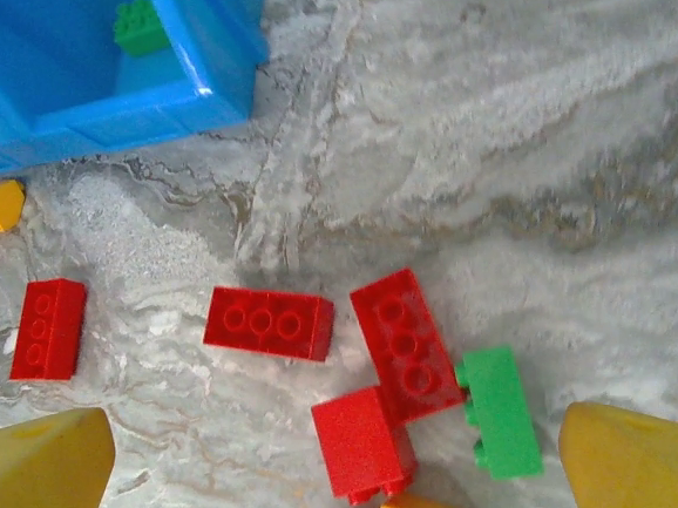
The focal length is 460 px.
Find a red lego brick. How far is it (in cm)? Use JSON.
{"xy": [47, 343], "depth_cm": 28.8}
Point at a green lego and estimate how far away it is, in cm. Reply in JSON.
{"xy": [496, 407], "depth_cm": 17.6}
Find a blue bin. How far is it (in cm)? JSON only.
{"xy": [47, 90], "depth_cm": 30.4}
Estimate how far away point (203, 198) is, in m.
0.298
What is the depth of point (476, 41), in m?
0.257
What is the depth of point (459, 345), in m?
0.217
